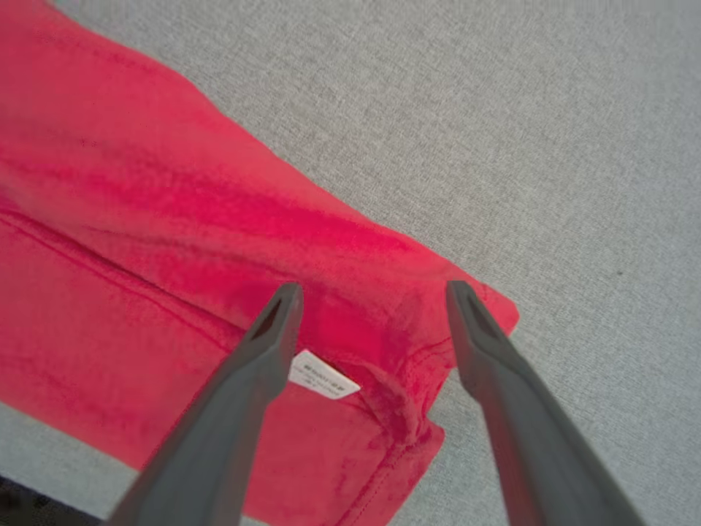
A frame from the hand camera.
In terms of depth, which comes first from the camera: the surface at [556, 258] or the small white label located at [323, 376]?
the small white label located at [323, 376]
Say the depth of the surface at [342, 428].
6.4 in
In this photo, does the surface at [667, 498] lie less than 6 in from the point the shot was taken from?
no
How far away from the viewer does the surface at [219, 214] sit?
5.6 in
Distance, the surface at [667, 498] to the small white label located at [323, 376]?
9.5 in
